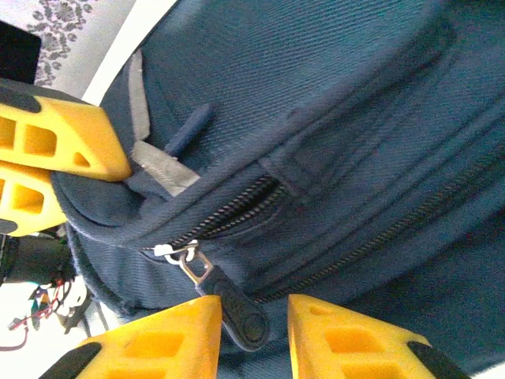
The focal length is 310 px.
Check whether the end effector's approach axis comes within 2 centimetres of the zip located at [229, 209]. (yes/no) No
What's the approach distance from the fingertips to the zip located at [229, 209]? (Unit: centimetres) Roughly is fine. Approximately 1 centimetre
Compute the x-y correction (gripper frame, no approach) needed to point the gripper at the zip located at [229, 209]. Left: 0.7 centimetres, up: 3.0 centimetres
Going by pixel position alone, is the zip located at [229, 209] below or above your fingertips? Above
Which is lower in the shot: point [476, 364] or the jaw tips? Point [476, 364]
